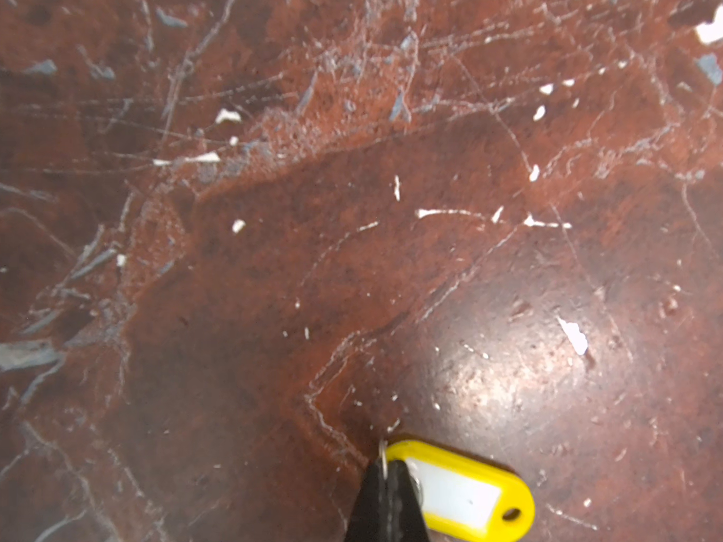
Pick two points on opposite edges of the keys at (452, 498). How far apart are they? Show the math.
True span ≈ 2.2 cm
Opposite edges: (441, 532), (467, 457)
Span in pixels = √((467 - 441)² + (532 - 457)²) = 79 px
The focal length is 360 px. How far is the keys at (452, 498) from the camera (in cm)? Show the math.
Distance = focal length × true span / span in pixels = 360 × 2.2 / 79 = 10.0 cm
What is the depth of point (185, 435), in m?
0.097
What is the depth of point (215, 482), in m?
0.099
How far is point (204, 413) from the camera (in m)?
0.097
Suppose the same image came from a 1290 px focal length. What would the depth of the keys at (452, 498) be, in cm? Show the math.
Distance = focal length × true span / span in pixels = 1290 × 2.2 / 79 = 35.9 cm
